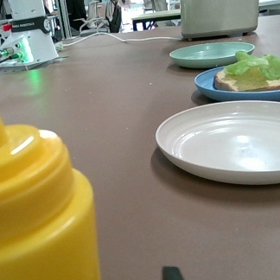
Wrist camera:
image from the wrist: is it up or down to get on the beige plate at x=255, y=142 up
Looking at the image, how far left or right of the fingertips is the beige plate at x=255, y=142? No need to be exact. 19 cm right
In the picture from the camera on the wrist, what's the up/down difference between the bottle at x=13, y=241 and the gripper's direction line? No need to be exact. 5 cm up
is the bottle at x=13, y=241 on the gripper's right side no
